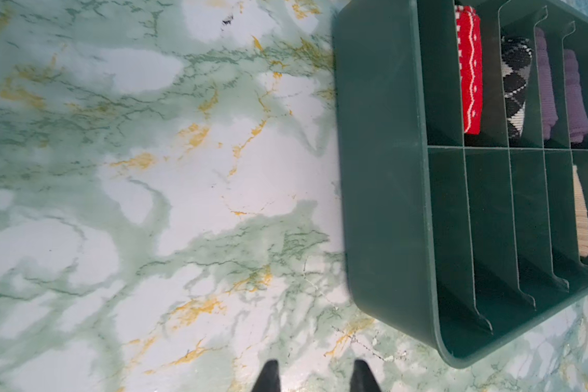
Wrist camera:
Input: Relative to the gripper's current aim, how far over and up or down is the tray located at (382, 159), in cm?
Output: You'd go 4.5 cm to the right and 0.1 cm up.
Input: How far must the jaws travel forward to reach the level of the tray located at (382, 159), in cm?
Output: About 13.4 cm.
